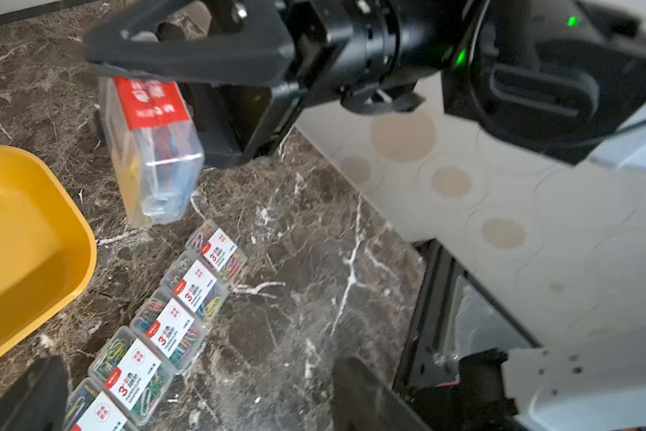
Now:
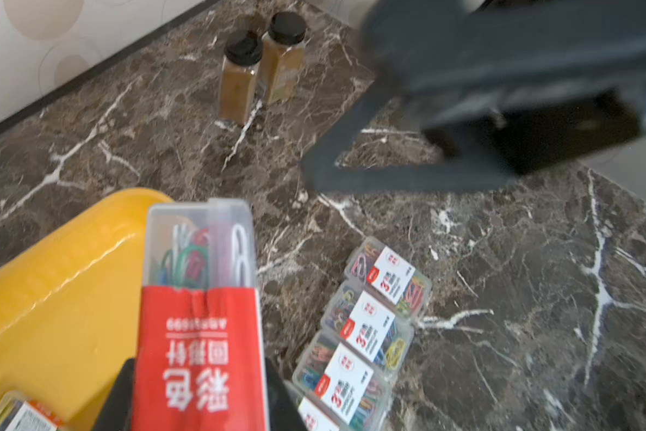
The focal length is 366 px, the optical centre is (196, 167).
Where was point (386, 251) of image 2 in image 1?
[218, 232]
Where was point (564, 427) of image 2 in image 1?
[313, 363]
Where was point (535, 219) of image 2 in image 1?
[322, 223]
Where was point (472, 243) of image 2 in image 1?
[280, 234]
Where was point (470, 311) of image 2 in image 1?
[270, 282]
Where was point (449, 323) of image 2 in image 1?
[255, 290]
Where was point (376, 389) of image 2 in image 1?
[194, 334]
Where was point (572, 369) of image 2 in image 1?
[325, 325]
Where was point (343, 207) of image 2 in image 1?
[193, 195]
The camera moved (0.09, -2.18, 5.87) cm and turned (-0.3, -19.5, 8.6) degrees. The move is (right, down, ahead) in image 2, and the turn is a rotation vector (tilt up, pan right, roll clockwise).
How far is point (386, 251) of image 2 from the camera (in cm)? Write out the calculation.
Same point in image 1: (218, 232)
Lens distortion: small
Without the rotation = (218, 232) rotated by (0.3, 19.5, -8.6) degrees = (361, 221)
Disparity in y = 221 - 251 = -30 px
Pixels from centre = 221 - 167 = 54 px
Depth = (focal length * move down - pixels from centre * move ahead) / disparity = (366 * (-2.18) - 54 * 5.87) / (-30) = (-797.88 - 316.98) / (-30) = -1114.86 / (-30) = 37.2 cm
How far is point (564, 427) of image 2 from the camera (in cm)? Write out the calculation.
Same point in image 1: (313, 363)
Lens distortion: small, but non-square pixels can throw off triangulation
Depth: about 31.7 cm
